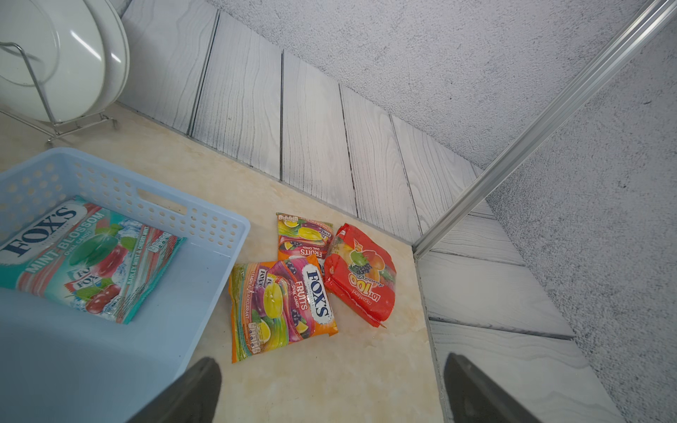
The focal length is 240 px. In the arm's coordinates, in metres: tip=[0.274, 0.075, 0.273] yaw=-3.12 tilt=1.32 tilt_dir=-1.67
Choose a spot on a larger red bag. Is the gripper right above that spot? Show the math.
Larger red bag: pixel (360, 274)
Spot straight below the gripper: below the image
Gap right in the image ≈ 0.143 m
Gap up in the image ≈ 0.223 m
Image right, in the arm's axes = (cos(yaw), sin(yaw)) = (cos(-3.12), sin(-3.12)) = (-1.000, -0.022)
Image up, in the arm's axes = (-sin(yaw), cos(yaw)) = (0.022, -1.000)
Move = gap right · image right + gap up · image up = 0.143 · (-1.000, -0.022) + 0.223 · (0.022, -1.000) = (-0.138, -0.226) m
Target = tip + move = (0.274, 0.075) + (-0.138, -0.226) = (0.136, -0.151) m
Distance to move = √((-0.138)² + (-0.226)²) = 0.265 m
Lined up (within 0.02 m)? 0.265 ≥ 0.02, so no
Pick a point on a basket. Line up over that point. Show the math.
Basket: pixel (85, 367)
Spot straight below the gripper: below the image
Gap right in the image ≈ -0.167 m
Gap up in the image ≈ 0.050 m
Image right, in the arm's axes = (cos(yaw), sin(yaw)) = (cos(-3.12), sin(-3.12)) = (-1.000, -0.022)
Image up, in the arm's axes = (-sin(yaw), cos(yaw)) = (0.022, -1.000)
Move = gap right · image right + gap up · image up = -0.167 · (-1.000, -0.022) + 0.050 · (0.022, -1.000) = (0.168, -0.046) m
Target = tip + move = (0.274, 0.075) + (0.168, -0.046) = (0.442, 0.029) m
Distance to move = √(0.168² + (-0.046)²) = 0.174 m
Lined up before moving (within 0.02 m)? 0.174 ≥ 0.02, so no
